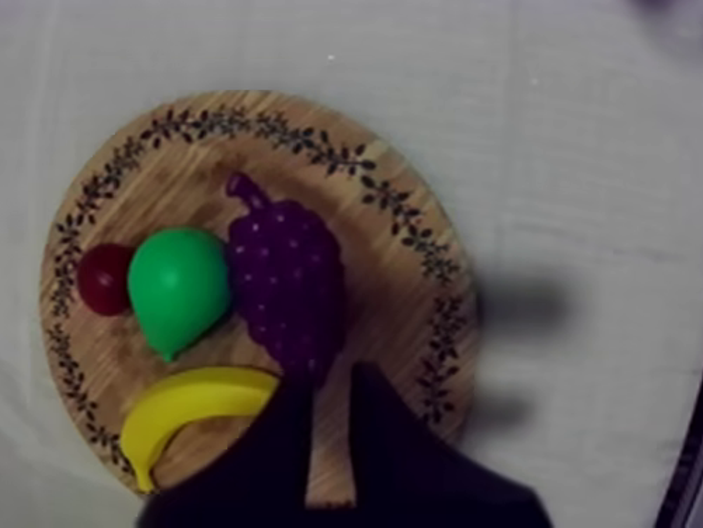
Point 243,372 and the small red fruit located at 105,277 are 11.0 centimetres apart.
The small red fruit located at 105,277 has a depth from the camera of 32.9 centimetres.
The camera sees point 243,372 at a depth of 34.2 centimetres.
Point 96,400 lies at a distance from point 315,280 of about 22.0 centimetres.
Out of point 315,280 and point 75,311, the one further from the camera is point 75,311.
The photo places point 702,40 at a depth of 29.1 centimetres.
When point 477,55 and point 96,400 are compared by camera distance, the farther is point 96,400.
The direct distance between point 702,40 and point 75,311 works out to 49.9 centimetres.
